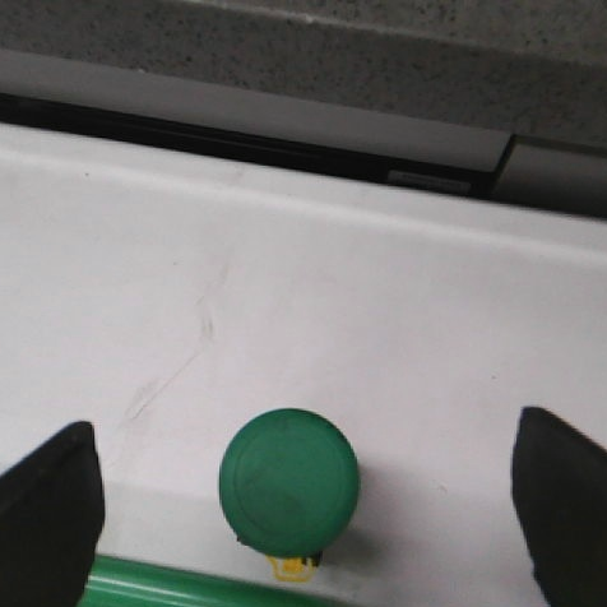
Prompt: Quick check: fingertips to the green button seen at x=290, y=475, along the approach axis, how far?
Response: 42 mm

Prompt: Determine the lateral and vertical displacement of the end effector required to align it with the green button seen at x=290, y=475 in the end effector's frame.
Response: 6 mm to the left, then 34 mm down

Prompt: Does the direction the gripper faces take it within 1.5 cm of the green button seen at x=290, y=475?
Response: nope

